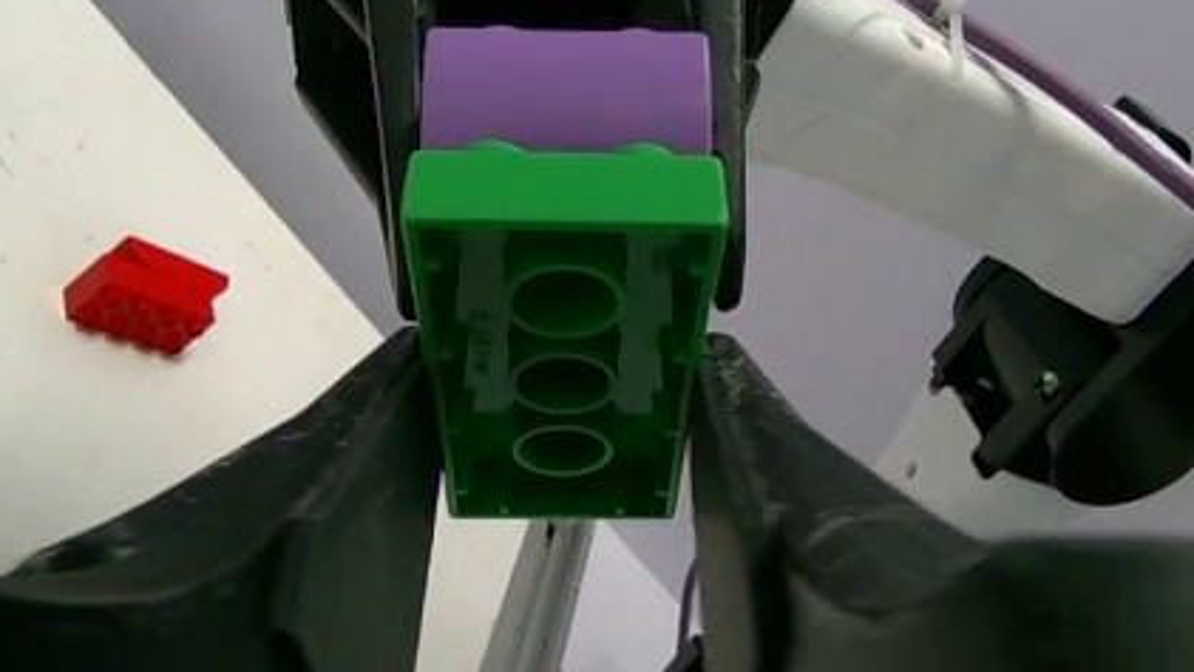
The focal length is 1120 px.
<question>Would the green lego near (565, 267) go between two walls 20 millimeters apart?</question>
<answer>no</answer>
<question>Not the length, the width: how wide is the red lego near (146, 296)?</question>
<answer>~65 millimeters</answer>
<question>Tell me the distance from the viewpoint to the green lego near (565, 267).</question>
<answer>~113 millimeters</answer>
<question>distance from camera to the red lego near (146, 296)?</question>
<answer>~533 millimeters</answer>
